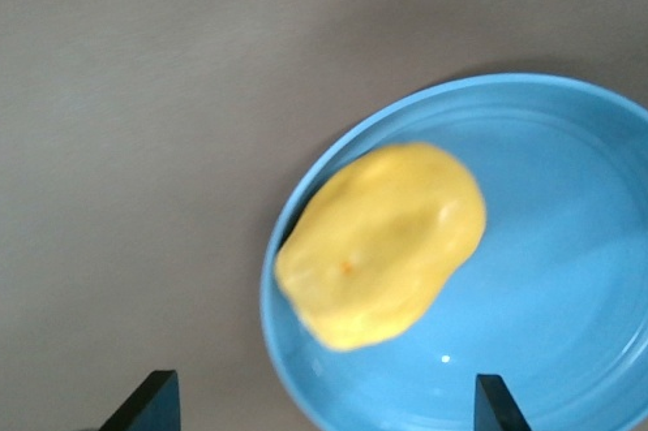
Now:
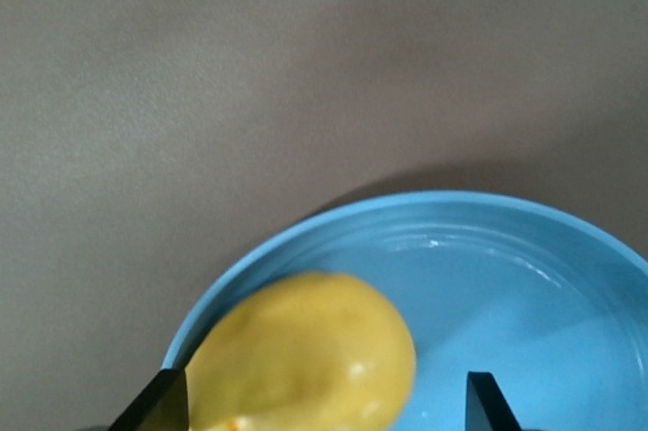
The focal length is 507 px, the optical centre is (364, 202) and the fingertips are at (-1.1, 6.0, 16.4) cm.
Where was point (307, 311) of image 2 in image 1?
[399, 167]
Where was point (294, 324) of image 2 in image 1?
[391, 177]
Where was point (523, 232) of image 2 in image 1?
[570, 112]
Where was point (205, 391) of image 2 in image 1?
[318, 241]
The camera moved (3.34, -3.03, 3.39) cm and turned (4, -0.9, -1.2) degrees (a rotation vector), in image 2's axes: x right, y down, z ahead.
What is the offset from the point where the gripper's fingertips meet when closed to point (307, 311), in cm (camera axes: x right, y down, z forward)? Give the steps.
Match in image 1: (399, 167)
Lens distortion: small
With the camera's turn undone = (399, 167) rotated by (-4, 0.9, 1.2) degrees = (407, 203)
Parallax in y = 203 − 311 = -108 px
Pixels from centre = 203 − 202 = 1 px
Depth = (focal length × move down − pixels from centre × move ahead) / parallax = (507 × (-3.03) − 1 × 3.39) / (-108) = (-1536.21 − 3.39) / (-108) = -1539.6 / (-108) = 14.3 cm
Right of the camera = (x − centre x) × depth / focal length = (307 − 364) × 14.3 / 507 = -1.6 cm
Down from the camera = (y − centre y) × depth / focal length = (311 − 202) × 14.3 / 507 = 3.1 cm
Offset = (right, down, depth) − fingertips = (-1.6, 3.1, 14.3) − (-1.1, 6.0, 16.4) = (-0.5, -2.9, -2.1) cm
Between the fingers? no
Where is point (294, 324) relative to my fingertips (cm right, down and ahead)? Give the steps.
Match in image 1: (391, 177)
Lens distortion: small
With the camera's turn undone = (391, 177) rotated by (-4, 0.9, 1.2) degrees = (399, 213)
Parallax in y = 213 − 324 = -111 px
Pixels from centre = 213 − 202 = 11 px
Depth = (focal length × move down − pixels from centre × move ahead) / parallax = (507 × (-3.03) − 11 × 3.39) / (-111) = (-1536.21 − 37.29) / (-111) = -1573.5 / (-111) = 14.2 cm
Right of the camera = (x − centre x) × depth / focal length = (294 − 364) × 14.2 / 507 = -2.0 cm
Down from the camera = (y − centre y) × depth / focal length = (324 − 202) × 14.2 / 507 = 3.4 cm
Offset = (right, down, depth) − fingertips = (-2.0, 3.4, 14.2) − (-1.1, 6.0, 16.4) = (-0.9, -2.6, -2.2) cm
Between the fingers? no
